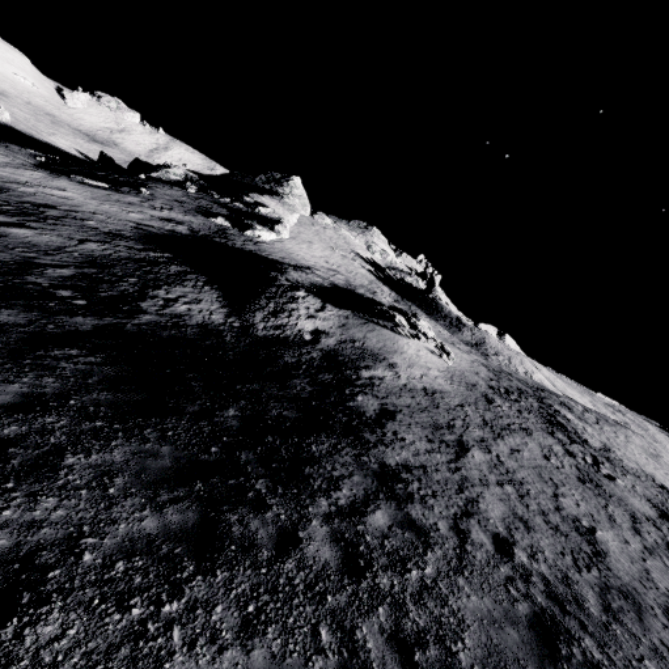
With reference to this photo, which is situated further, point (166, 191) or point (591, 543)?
point (166, 191)

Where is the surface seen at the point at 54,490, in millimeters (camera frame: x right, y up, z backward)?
(-3501, -1939, -5534)

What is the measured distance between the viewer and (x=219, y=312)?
19.8m

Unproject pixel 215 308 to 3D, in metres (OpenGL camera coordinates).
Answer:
(-5.57, 1.28, -19.99)

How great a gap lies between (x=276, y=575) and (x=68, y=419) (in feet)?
14.8

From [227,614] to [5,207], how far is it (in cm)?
2588

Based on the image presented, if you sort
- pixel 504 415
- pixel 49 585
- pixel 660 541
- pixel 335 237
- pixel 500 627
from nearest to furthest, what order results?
pixel 49 585 < pixel 500 627 < pixel 660 541 < pixel 504 415 < pixel 335 237

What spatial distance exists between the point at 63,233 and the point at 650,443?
46.9 m

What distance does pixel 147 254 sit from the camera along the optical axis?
2378 centimetres

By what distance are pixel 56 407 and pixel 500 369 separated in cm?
3806

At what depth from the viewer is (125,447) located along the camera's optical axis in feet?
23.7

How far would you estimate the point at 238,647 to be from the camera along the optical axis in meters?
4.35

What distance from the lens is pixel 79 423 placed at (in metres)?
7.39

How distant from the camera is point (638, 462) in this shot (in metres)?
25.6

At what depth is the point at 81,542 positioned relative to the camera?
4.88 m

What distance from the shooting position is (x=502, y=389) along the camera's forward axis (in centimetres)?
2731

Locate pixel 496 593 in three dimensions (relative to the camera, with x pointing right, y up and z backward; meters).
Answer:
(2.70, -4.27, -7.05)

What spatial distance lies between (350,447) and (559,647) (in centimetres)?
566

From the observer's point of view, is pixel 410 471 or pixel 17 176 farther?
pixel 17 176

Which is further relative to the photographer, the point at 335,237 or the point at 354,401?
the point at 335,237

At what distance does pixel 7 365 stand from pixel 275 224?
4515 centimetres

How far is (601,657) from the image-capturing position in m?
6.52

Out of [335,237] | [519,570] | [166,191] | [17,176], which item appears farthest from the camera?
[335,237]
